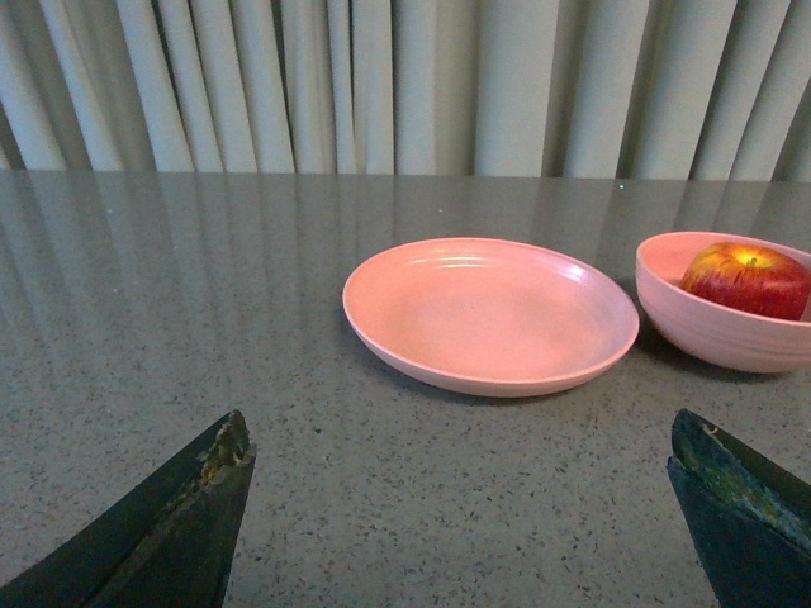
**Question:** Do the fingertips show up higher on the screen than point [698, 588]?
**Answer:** yes

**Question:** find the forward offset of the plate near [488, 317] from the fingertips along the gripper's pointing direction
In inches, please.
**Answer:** 9.3

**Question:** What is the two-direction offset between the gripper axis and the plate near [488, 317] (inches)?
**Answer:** 2.0 right / 4.6 down

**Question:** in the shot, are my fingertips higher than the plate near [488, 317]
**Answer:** no

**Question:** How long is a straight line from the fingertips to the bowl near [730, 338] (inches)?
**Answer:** 9.9

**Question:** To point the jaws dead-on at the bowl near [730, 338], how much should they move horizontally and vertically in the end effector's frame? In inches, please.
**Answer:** 6.9 right / 3.4 down

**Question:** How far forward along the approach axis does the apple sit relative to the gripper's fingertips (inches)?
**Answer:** 7.7

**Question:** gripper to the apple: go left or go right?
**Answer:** right

